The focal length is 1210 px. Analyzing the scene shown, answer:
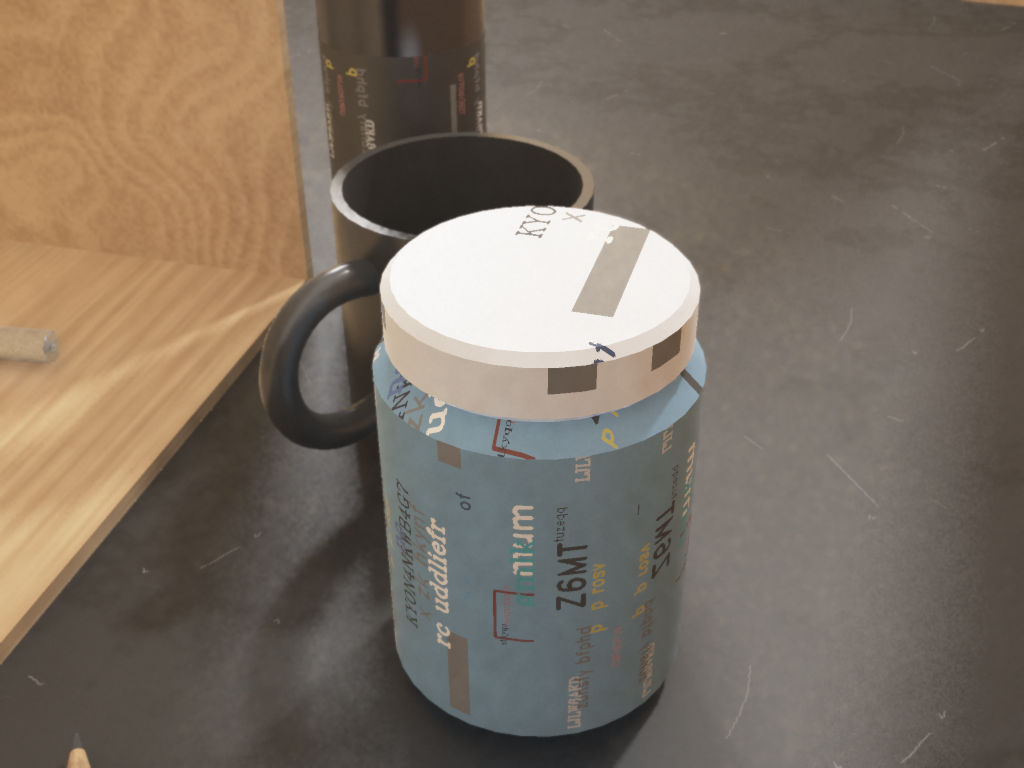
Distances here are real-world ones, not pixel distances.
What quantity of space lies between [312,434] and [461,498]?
99 millimetres

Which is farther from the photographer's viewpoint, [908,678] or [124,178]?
[124,178]

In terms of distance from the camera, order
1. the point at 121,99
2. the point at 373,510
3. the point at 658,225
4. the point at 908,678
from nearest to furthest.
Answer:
1. the point at 908,678
2. the point at 373,510
3. the point at 121,99
4. the point at 658,225

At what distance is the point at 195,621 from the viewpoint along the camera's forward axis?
298 millimetres

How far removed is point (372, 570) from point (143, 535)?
6.4 centimetres

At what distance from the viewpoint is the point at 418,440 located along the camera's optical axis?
227 millimetres

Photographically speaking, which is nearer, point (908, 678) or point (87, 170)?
point (908, 678)

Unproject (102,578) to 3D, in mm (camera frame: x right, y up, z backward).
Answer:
(-105, -50, -310)

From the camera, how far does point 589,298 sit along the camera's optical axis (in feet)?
0.742

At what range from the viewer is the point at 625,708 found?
0.264 meters

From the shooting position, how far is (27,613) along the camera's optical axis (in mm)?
294

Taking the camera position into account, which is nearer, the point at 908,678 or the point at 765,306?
the point at 908,678

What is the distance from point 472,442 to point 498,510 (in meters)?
0.015

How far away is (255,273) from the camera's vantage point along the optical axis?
43.4 cm

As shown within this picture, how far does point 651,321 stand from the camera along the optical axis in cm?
21.9

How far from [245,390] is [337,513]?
0.230 feet

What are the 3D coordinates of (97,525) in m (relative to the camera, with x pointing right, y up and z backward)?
(-0.110, -0.037, -0.320)

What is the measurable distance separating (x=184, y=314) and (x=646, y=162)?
218 millimetres

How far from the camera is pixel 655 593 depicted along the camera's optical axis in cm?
25.0

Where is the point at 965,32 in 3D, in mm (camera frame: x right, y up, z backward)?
(252, 195, -670)

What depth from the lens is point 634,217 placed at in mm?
481

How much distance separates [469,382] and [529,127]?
1.195 ft

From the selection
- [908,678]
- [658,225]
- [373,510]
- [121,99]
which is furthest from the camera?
[658,225]
